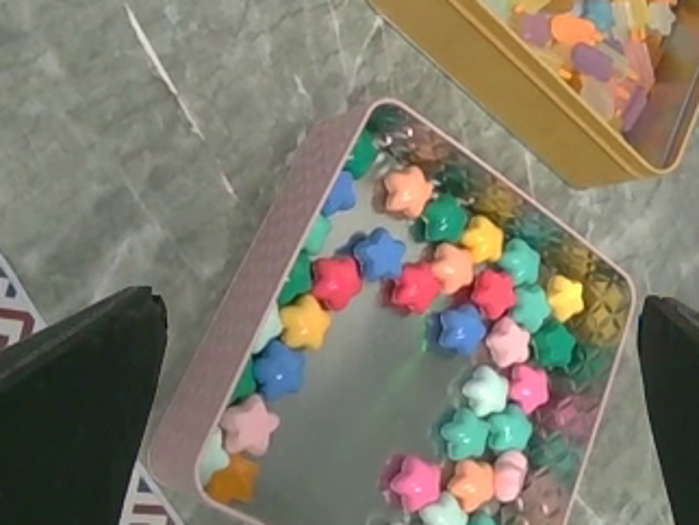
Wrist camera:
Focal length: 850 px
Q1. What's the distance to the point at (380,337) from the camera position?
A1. 39.2 cm.

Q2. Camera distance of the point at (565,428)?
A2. 40.5 cm.

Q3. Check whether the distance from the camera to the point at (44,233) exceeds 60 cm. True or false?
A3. False.

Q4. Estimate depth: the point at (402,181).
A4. 38.4 cm.

